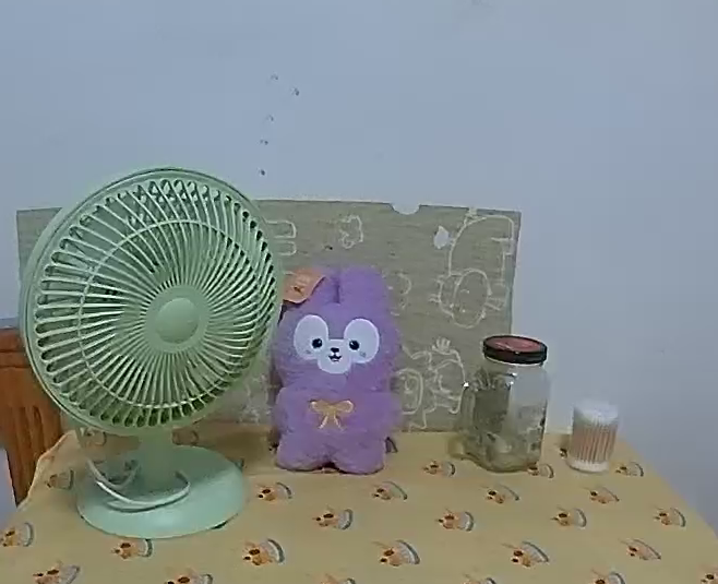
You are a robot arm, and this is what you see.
As seen in the photo, which lies farther from the camera: the green desk fan at [154, 357] or the purple plush toy at [334, 373]? Answer in JSON.
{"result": "purple plush toy"}
Relative to the camera, is the point at [116, 400] nearer than the point at [391, 67]? Answer in JSON.
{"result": true}
Please tell me the depth of the point at [441, 230] as seen from the camera. (in mm) Answer in JSON.
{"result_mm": 787}
Check if the point at [47, 302] is closer to camera than the point at [368, 35]. Answer in JSON.
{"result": true}
What's the camera depth reading for the point at [322, 56] in mm? Answer in JSON.
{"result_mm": 732}
Work out how far the point at [264, 468] is from the camera's viewpoint. (in mm) Answer in JSON.
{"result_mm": 708}
